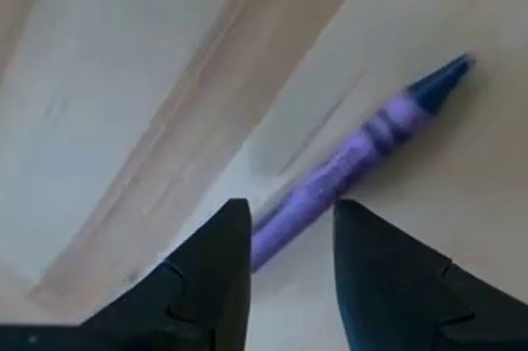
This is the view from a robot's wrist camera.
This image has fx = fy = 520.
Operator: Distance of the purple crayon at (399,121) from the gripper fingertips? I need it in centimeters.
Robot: about 3.0 cm
